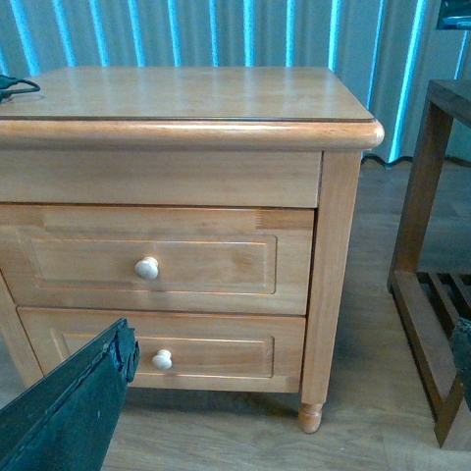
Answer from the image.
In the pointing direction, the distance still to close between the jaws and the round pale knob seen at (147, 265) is 28.4 centimeters.
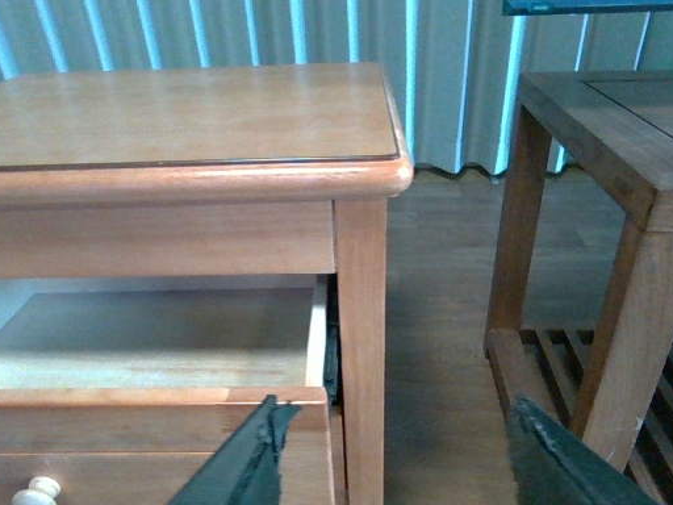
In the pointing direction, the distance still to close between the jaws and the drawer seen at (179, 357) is 31.2 centimeters.
